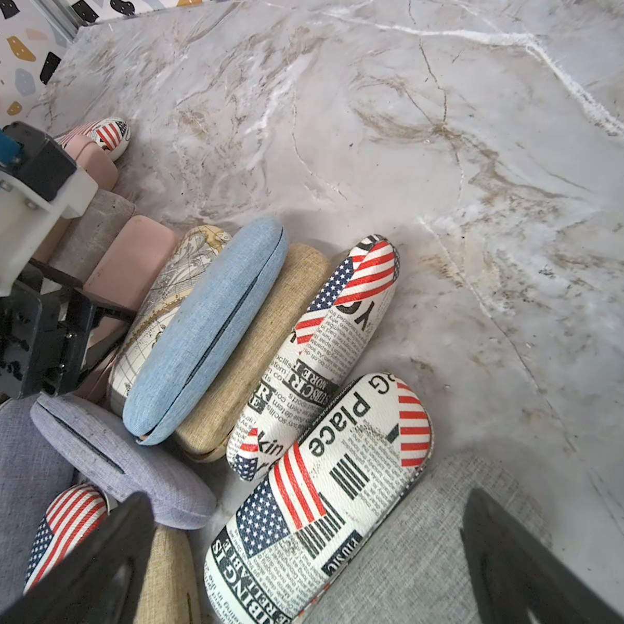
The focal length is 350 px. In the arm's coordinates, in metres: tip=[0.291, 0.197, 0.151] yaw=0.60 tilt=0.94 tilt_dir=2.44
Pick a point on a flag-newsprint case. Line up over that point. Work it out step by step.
Flag-newsprint case: at (318, 502)
Spot straight below the gripper: (377, 497)
Error right in the image ≈ -0.031 m
Error up in the image ≈ -0.003 m
Image right, in the arm's axes = (cos(yaw), sin(yaw)) = (cos(0.60), sin(0.60)) = (0.825, 0.565)
Image up, in the arm's axes = (-sin(yaw), cos(yaw)) = (-0.565, 0.825)
Move = error right · image right + error up · image up = -0.031 · (0.825, 0.565) + (-0.003) · (-0.565, 0.825) = (-0.024, -0.020) m
Goal = tip + move = (0.291, 0.197) + (-0.024, -0.020) = (0.267, 0.177) m
Length of the move = √((-0.024)² + (-0.020)²) = 0.031 m
Lined up already (within 0.02 m)? 0.031 ≥ 0.02, so no
